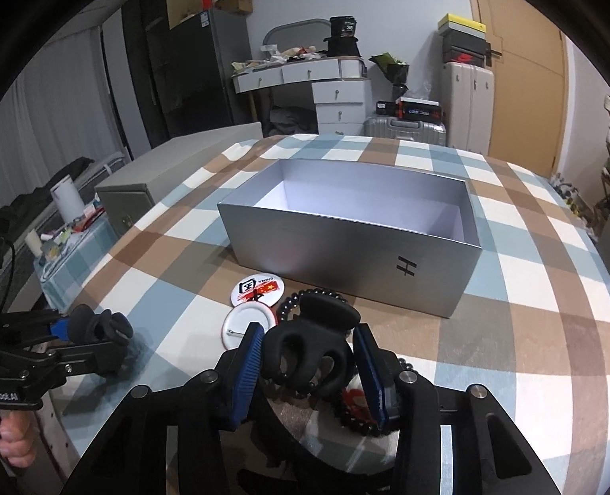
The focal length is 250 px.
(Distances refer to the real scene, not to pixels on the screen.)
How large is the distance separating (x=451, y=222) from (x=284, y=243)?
0.482 ft

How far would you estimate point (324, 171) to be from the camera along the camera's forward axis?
0.225 m

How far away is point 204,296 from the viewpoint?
0.191 meters

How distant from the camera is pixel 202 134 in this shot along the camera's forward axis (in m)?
0.611

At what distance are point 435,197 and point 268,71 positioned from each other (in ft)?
5.624

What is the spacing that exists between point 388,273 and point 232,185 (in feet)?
0.991

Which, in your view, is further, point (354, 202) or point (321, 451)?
point (354, 202)

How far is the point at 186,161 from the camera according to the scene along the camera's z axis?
0.411 meters

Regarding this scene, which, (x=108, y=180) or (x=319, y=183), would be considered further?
(x=108, y=180)

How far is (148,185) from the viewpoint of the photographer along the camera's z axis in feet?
1.156

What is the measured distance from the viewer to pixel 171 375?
13.6 cm

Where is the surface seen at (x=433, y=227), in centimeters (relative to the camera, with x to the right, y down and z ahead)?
(11.9, -2.0, 20.7)

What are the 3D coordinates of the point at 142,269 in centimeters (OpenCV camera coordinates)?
(-18.6, 2.1, 23.4)

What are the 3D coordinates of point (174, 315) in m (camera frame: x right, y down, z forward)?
(-0.110, 0.055, 0.179)

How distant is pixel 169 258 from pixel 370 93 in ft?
6.044

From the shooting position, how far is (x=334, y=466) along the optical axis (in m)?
0.086

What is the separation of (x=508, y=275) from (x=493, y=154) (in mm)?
2090

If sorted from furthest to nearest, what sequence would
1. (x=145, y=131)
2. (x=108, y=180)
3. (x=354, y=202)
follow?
1. (x=145, y=131)
2. (x=108, y=180)
3. (x=354, y=202)

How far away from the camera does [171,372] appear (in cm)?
13.8

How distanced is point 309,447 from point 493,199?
1.161 feet

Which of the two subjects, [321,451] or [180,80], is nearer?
[321,451]

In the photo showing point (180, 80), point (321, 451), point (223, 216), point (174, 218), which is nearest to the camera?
point (321, 451)

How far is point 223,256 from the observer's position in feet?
0.754
